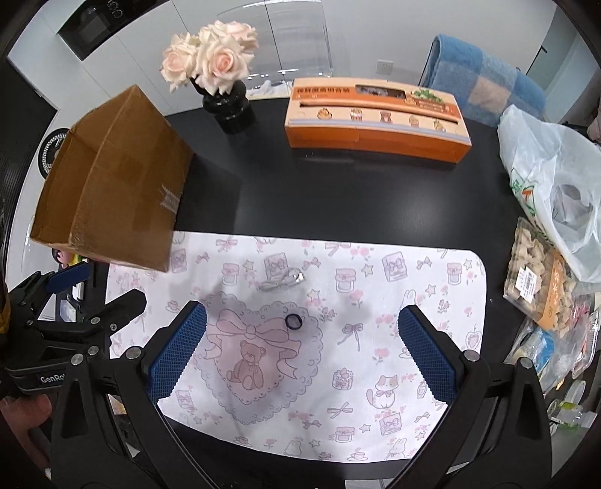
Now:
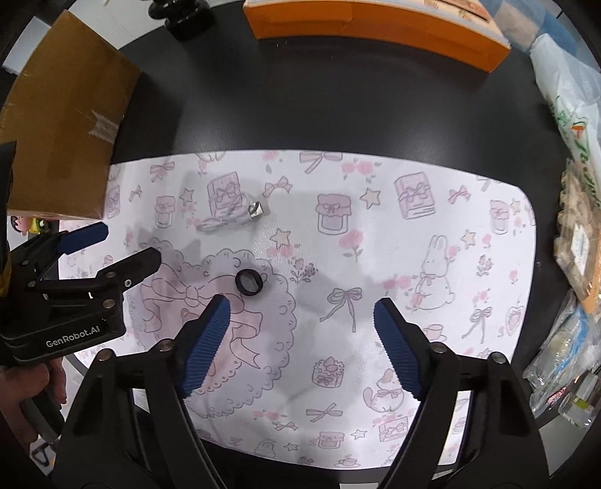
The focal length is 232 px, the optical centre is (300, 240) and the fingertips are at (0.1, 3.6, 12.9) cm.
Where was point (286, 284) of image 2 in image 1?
[317, 322]
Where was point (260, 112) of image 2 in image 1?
[297, 211]
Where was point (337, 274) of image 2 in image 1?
[347, 315]
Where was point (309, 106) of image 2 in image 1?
[329, 209]
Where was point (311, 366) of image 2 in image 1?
[331, 375]
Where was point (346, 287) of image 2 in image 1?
[353, 323]
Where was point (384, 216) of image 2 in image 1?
[375, 280]
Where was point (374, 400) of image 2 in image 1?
[374, 399]
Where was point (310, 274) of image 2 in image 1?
[332, 316]
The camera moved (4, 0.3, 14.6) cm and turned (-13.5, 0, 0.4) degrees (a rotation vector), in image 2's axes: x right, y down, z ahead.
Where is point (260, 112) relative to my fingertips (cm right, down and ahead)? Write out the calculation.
In image 1: (297, 211)
Lens distortion: too large to triangulate
Estimated depth ≈ 22.3 cm
Right of the camera ≈ -4.4 cm
Down from the camera ≈ -14.0 cm
Offset = (right, down, depth) − fingertips = (-4.4, -14.0, 22.3) − (0.1, 3.6, 12.9) = (-4.5, -17.6, 9.4) cm
Between the fingers? no
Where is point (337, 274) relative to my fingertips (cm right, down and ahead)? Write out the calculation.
In image 1: (347, 315)
Lens distortion: too large to triangulate
Estimated depth ≈ 21.1 cm
Right of the camera = (x − centre x) × depth / focal length = (337 − 300) × 21.1 / 232 = 3.4 cm
Down from the camera = (y − centre y) × depth / focal length = (274 − 240) × 21.1 / 232 = 3.1 cm
Offset = (right, down, depth) − fingertips = (3.4, 3.1, 21.1) − (0.1, 3.6, 12.9) = (3.3, -0.5, 8.2) cm
Between the fingers? no
